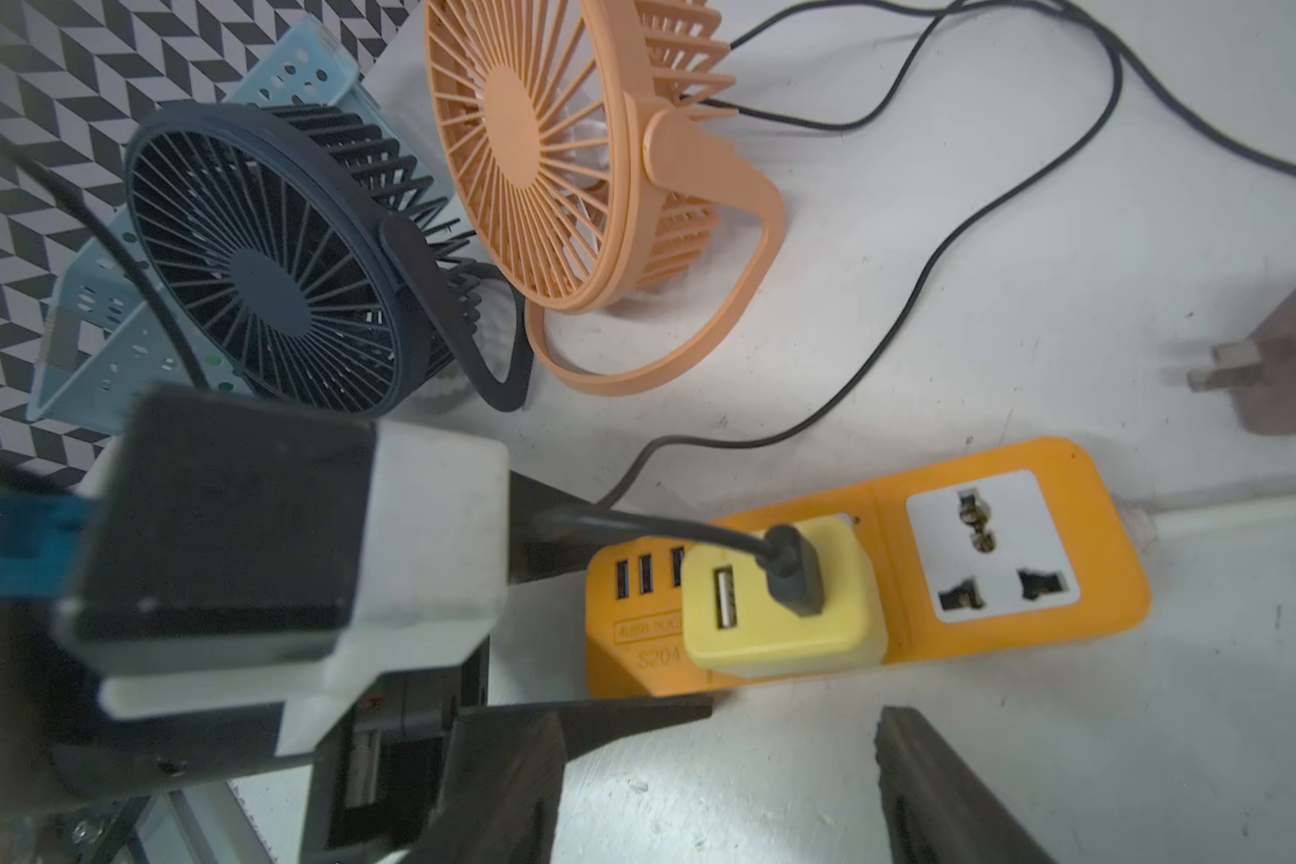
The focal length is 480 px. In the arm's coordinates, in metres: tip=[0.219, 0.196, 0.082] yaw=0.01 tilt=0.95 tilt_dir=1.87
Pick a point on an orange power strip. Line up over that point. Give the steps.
Orange power strip: at (637, 658)
Where the gripper would land: (781, 712)
Offset right in the picture ≈ -0.040 m
Offset up in the picture ≈ 0.014 m
Picture right, in the arm's axes = (cos(yaw), sin(yaw)) = (cos(0.01), sin(0.01)) = (1.000, 0.010)
Picture up, in the arm's axes = (-sin(yaw), cos(yaw)) = (-0.010, 1.000)
Move = offset right * picture right + offset up * picture up = -0.040 * (1.000, 0.010) + 0.014 * (-0.010, 1.000) = (-0.040, 0.014) m
Target = tip + move = (0.219, 0.196) + (-0.040, 0.014) = (0.179, 0.210) m
Distance to move = sqrt((-0.040)^2 + 0.014^2) = 0.042 m
Lined up already (within 0.02 m)? 0.042 >= 0.02, so no
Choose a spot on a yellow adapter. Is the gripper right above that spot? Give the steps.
Yellow adapter: at (743, 634)
Where the gripper would land: (781, 712)
Offset right in the picture ≈ 0.003 m
Offset up in the picture ≈ 0.018 m
Picture right, in the arm's axes = (cos(yaw), sin(yaw)) = (cos(0.01), sin(0.01)) = (1.000, 0.010)
Picture up, in the arm's axes = (-sin(yaw), cos(yaw)) = (-0.010, 1.000)
Move = offset right * picture right + offset up * picture up = 0.003 * (1.000, 0.010) + 0.018 * (-0.010, 1.000) = (0.003, 0.018) m
Target = tip + move = (0.219, 0.196) + (0.003, 0.018) = (0.222, 0.214) m
Distance to move = sqrt(0.003^2 + 0.018^2) = 0.018 m
Lined up (within 0.02 m)? 0.018 < 0.02, so yes
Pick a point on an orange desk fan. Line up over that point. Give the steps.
Orange desk fan: at (593, 177)
Where the gripper would land: (781, 712)
Offset right in the picture ≈ -0.035 m
Offset up in the picture ≈ 0.152 m
Picture right, in the arm's axes = (cos(yaw), sin(yaw)) = (cos(0.01), sin(0.01)) = (1.000, 0.010)
Picture up, in the arm's axes = (-sin(yaw), cos(yaw)) = (-0.010, 1.000)
Move = offset right * picture right + offset up * picture up = -0.035 * (1.000, 0.010) + 0.152 * (-0.010, 1.000) = (-0.037, 0.152) m
Target = tip + move = (0.219, 0.196) + (-0.037, 0.152) = (0.182, 0.348) m
Distance to move = sqrt((-0.037)^2 + 0.152^2) = 0.156 m
Lined up already (within 0.02 m)? 0.156 >= 0.02, so no
